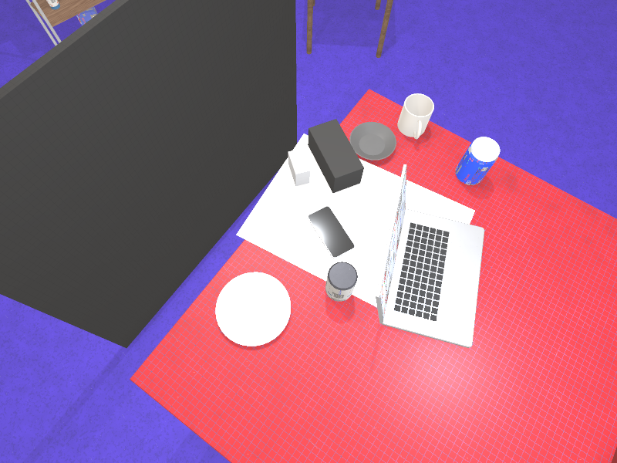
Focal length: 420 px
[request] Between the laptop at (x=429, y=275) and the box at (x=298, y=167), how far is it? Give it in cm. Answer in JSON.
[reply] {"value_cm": 47.2}
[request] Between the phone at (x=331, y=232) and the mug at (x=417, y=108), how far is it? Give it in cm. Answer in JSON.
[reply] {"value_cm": 51.2}
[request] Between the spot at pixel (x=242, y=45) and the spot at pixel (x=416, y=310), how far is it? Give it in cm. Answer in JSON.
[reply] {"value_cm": 88.9}
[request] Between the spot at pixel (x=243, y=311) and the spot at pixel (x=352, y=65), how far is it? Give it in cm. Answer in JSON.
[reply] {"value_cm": 166.8}
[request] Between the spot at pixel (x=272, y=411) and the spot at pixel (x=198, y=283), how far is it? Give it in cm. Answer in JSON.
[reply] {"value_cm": 86.5}
